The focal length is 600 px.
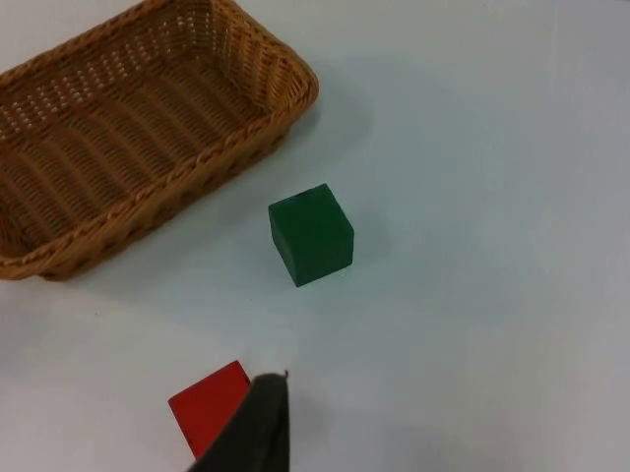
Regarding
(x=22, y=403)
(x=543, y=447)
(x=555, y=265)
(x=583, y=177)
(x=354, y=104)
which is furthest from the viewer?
(x=354, y=104)

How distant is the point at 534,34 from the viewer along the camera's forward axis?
1.963 feet

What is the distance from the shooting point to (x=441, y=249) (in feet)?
1.55

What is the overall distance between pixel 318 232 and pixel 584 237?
0.705 feet

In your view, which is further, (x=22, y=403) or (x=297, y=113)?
(x=297, y=113)

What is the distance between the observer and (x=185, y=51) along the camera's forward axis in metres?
0.57

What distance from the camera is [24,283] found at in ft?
1.53

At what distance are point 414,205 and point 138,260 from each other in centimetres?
22.8

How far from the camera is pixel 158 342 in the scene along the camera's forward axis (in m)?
0.44

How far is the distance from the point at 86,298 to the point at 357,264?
0.21 meters

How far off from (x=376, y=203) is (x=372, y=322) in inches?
4.27

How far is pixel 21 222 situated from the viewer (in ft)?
1.58

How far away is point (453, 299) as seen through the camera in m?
0.45

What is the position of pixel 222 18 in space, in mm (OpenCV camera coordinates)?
(-81, -211, 541)

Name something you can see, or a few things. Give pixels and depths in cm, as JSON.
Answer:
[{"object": "red cube", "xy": [209, 405], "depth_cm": 36.7}, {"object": "basket", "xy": [139, 128], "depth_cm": 53.3}, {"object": "green cube", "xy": [312, 234], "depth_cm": 42.5}]

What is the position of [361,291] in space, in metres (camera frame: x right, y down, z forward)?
(0.036, 0.029, 0.456)

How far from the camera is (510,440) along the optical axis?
39.6cm

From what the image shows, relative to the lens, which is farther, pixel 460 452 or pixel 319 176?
pixel 319 176
